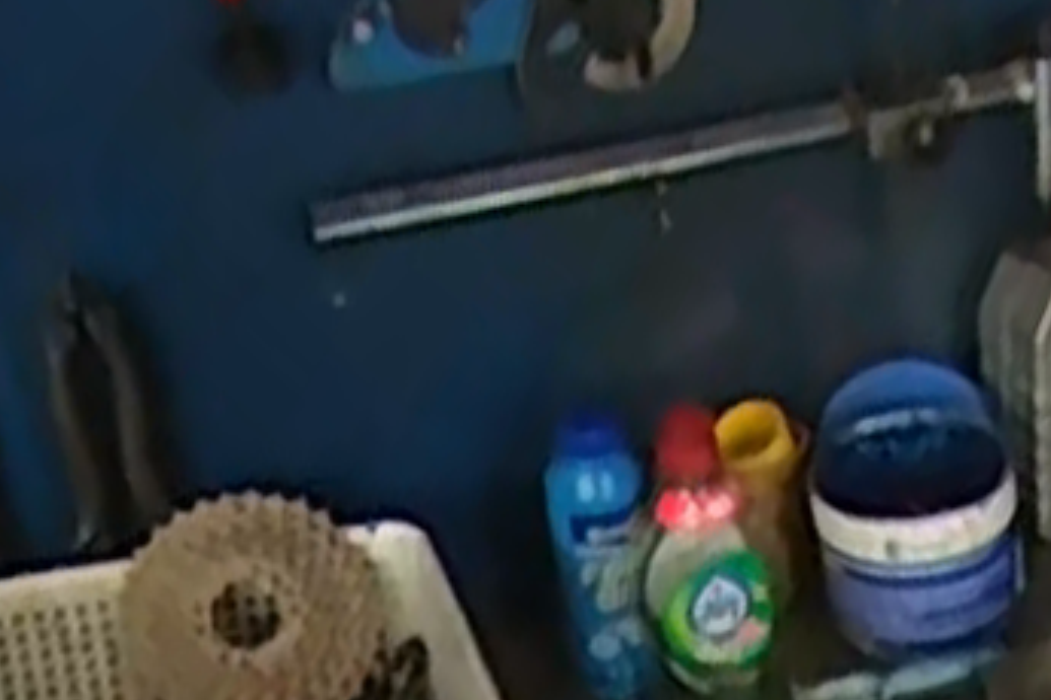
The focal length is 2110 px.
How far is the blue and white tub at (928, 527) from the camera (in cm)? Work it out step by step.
Opposite edges: (915, 358), (915, 657)
Physical size ≈ 15.3 cm
Size in the image = 657 − 358 = 299 px
Depth = focal length × physical size / size in the image = 2110 × 15.3 / 299 = 108.0 cm
